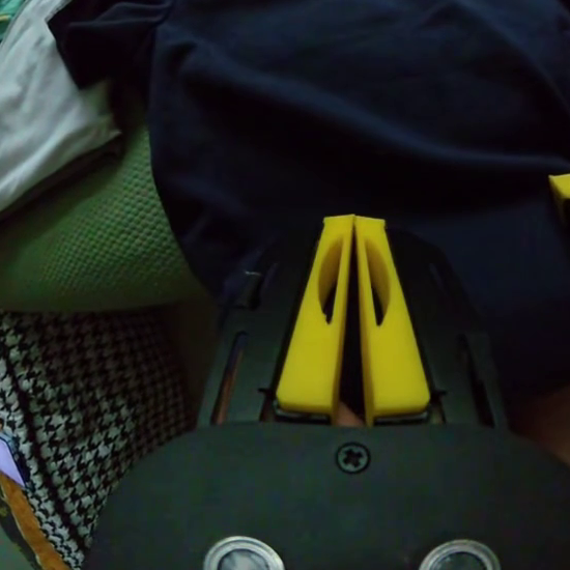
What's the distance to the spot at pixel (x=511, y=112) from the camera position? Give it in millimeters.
I'd say 127 mm.

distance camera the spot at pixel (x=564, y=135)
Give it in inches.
Depth: 4.6 in.

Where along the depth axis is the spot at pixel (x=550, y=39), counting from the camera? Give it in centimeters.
10.6 cm, roughly.

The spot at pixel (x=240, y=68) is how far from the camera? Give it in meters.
The depth is 0.165 m.

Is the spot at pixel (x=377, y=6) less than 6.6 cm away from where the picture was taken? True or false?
false

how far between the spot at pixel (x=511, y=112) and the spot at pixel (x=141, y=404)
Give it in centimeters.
Straight line: 62.9 cm.

